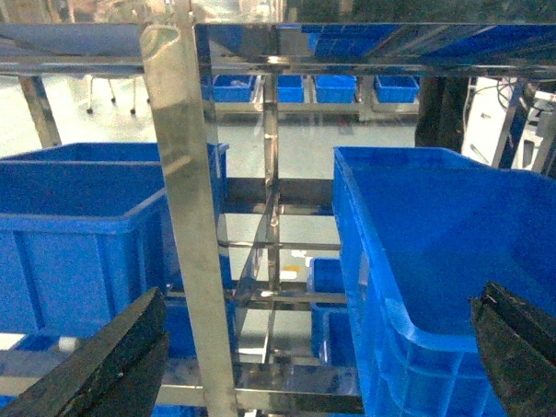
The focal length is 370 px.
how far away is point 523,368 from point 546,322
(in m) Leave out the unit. 0.012
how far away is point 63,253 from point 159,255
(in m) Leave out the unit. 0.122
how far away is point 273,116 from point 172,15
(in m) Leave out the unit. 0.794
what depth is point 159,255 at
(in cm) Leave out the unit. 52.8
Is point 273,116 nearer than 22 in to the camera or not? nope
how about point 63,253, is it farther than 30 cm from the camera yep
